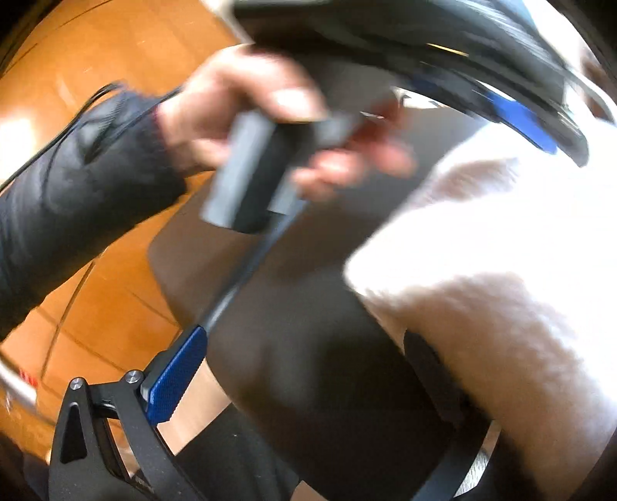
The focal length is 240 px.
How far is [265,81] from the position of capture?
64 mm

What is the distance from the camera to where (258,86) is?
6.6 cm

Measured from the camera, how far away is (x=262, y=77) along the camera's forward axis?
64mm

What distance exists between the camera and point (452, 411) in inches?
2.21
